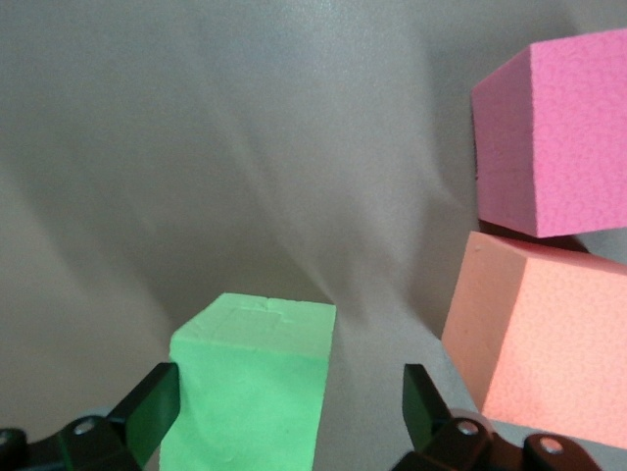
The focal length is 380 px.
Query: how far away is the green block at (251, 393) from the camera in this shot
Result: 0.137 metres.
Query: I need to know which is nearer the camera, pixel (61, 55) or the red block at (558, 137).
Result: The red block at (558, 137).
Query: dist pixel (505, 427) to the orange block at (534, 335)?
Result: 0.101 metres.
